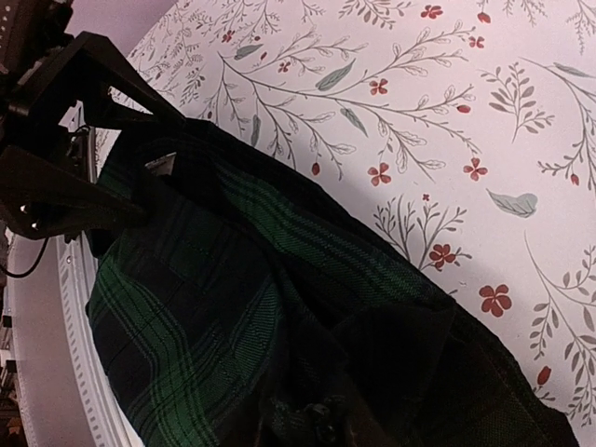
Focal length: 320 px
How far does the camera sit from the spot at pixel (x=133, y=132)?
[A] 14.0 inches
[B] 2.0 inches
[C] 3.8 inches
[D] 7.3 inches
D
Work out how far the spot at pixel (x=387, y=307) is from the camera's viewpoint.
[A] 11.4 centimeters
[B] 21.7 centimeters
A
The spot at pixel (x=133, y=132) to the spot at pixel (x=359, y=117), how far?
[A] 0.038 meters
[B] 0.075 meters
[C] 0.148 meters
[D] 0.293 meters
C
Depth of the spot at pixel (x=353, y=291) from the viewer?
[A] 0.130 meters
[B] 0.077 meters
A
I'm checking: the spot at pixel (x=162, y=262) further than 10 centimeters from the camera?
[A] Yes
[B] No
A
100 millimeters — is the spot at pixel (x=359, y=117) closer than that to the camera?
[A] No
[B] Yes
A
